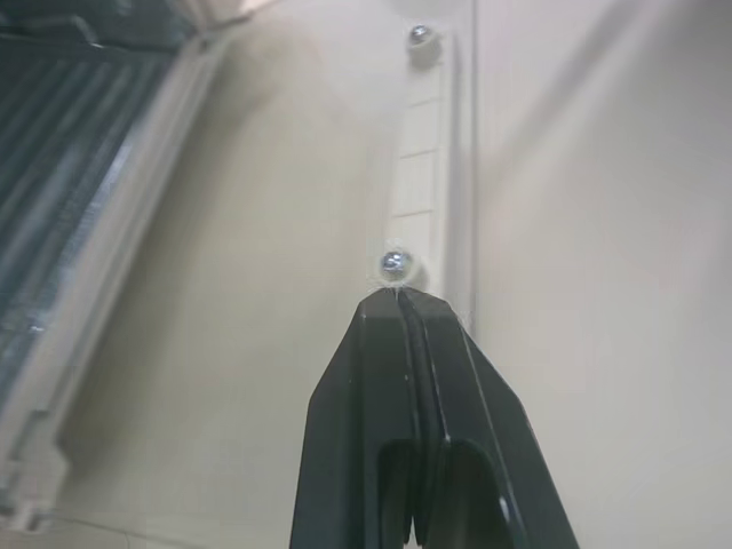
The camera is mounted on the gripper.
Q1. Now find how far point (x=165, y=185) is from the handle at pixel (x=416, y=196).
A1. 14 centimeters or so.

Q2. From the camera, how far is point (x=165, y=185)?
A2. 23 centimeters, roughly.

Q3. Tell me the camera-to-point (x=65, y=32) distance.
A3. Approximately 26 centimeters.

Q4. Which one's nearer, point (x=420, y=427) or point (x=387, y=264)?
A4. Point (x=420, y=427), by the look of it.

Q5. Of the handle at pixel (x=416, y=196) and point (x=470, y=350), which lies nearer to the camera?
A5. Point (x=470, y=350) is closer to the camera.

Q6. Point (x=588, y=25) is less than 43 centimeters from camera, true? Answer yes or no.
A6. yes

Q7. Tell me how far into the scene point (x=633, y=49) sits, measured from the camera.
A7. Looks like 21 centimeters.

